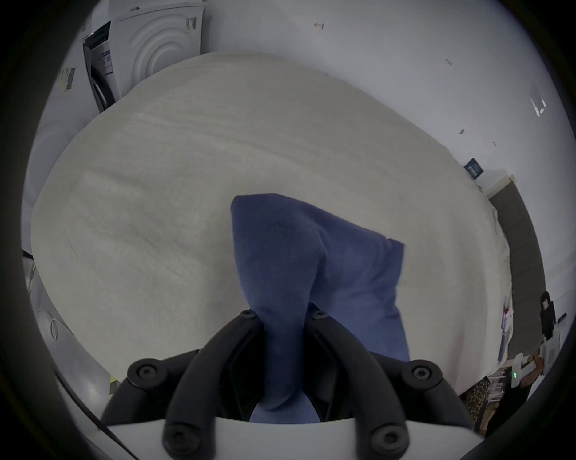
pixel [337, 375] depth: 5 centimeters
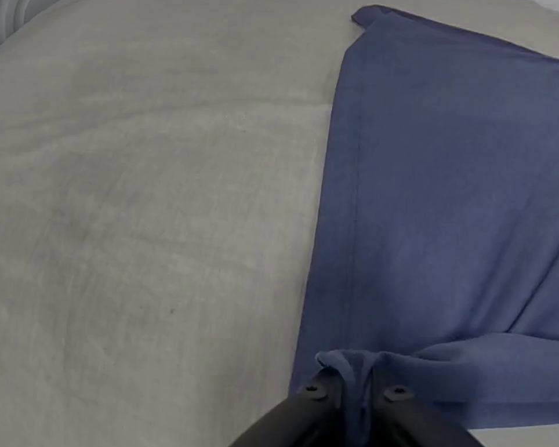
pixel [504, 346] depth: 11 centimeters
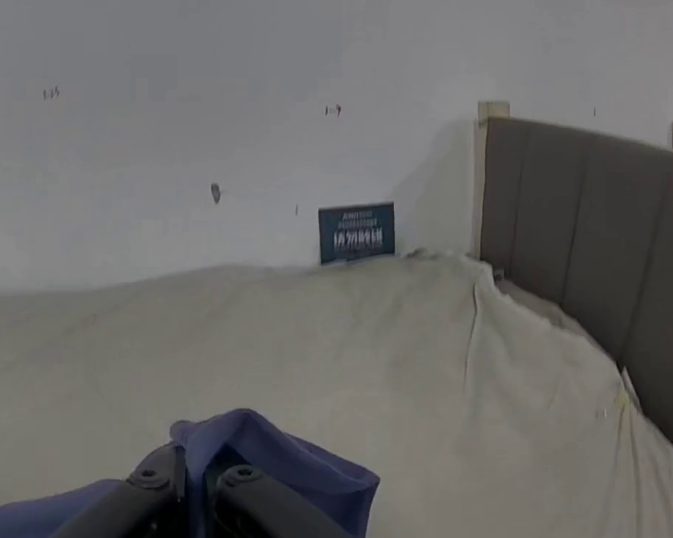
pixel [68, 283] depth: 87 centimeters
